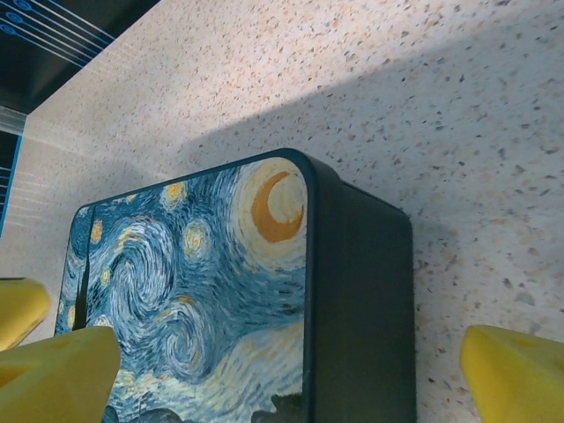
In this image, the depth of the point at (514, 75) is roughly 132 mm.
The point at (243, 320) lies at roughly 98 mm from the camera.
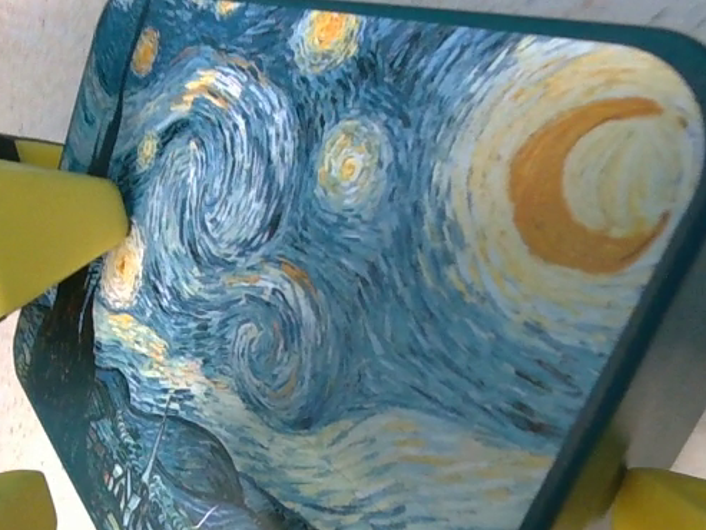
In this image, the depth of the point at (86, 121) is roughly 159 mm.
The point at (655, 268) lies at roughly 63 mm from the camera.
